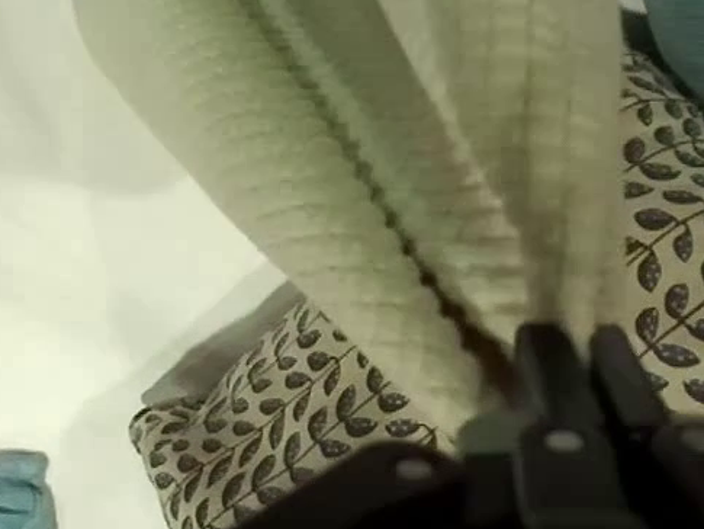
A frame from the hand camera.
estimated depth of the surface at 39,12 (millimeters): 636
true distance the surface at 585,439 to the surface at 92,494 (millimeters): 734
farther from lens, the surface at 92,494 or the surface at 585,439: surface at 92,494
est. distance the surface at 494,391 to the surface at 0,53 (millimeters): 558
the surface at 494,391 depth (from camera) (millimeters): 161
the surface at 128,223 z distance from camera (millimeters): 705
